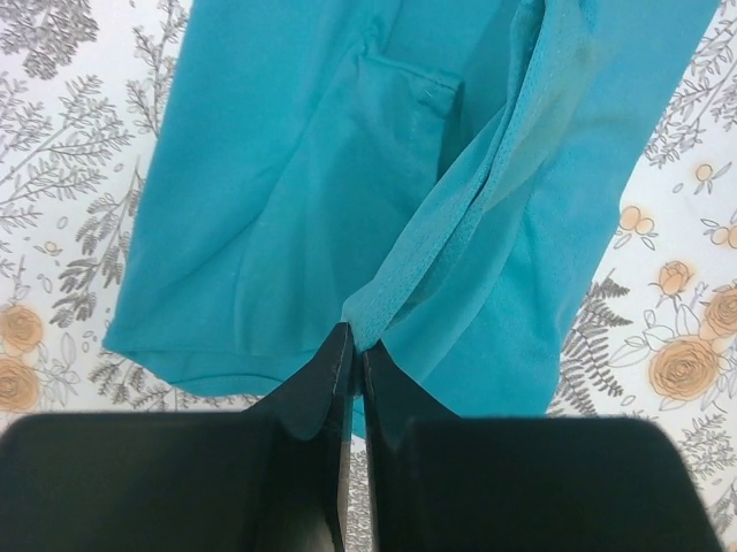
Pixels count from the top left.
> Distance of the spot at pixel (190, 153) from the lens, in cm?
23.6
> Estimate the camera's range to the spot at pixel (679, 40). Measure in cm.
21.5
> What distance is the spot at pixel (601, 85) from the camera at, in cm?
21.2
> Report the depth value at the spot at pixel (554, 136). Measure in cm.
20.7
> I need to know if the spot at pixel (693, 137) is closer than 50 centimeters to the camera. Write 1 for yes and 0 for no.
1
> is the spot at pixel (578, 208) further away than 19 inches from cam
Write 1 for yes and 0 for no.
0
